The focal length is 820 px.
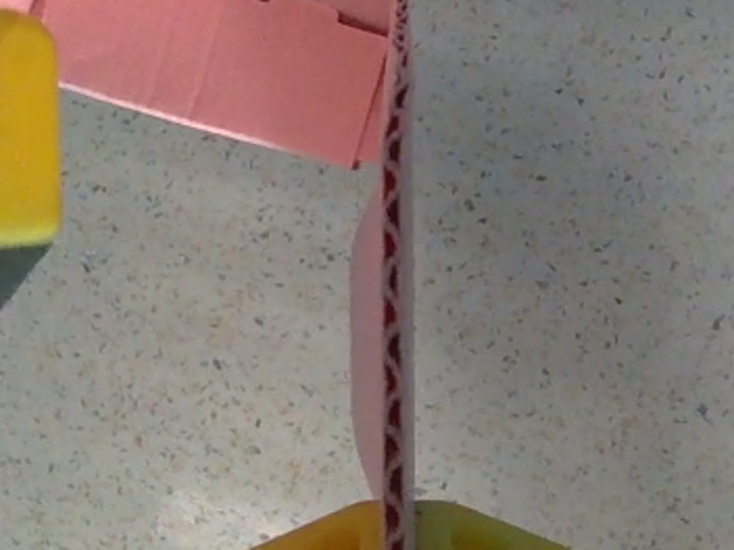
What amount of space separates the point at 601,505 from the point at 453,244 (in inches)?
4.40

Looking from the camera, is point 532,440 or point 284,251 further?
point 284,251

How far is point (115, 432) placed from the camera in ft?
1.183

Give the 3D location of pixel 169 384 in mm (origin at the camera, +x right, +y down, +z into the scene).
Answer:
(-83, 46, 351)

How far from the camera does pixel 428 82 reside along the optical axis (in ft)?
1.008

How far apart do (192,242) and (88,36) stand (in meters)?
0.129

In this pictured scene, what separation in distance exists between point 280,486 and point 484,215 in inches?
5.50

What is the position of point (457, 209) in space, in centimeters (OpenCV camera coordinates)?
(3.5, -2.5, 30.9)

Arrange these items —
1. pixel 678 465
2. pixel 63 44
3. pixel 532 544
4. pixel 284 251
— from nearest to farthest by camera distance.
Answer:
pixel 532 544 → pixel 63 44 → pixel 678 465 → pixel 284 251

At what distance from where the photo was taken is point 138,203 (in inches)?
13.65

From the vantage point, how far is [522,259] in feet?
0.996

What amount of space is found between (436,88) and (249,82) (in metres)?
0.100

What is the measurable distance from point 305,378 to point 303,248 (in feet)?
0.171

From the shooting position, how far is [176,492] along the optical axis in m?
0.355

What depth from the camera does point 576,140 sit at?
294 mm

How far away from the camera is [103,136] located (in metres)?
0.348

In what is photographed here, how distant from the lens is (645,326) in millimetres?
293

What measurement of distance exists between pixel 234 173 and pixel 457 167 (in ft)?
0.301

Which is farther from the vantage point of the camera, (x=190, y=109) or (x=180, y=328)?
(x=180, y=328)

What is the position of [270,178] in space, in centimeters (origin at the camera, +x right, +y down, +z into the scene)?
(-3.9, -3.9, 32.9)

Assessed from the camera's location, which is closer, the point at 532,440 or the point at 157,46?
the point at 157,46

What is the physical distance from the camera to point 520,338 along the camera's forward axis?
1.007 ft

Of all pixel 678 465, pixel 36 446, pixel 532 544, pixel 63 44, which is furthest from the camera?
pixel 36 446
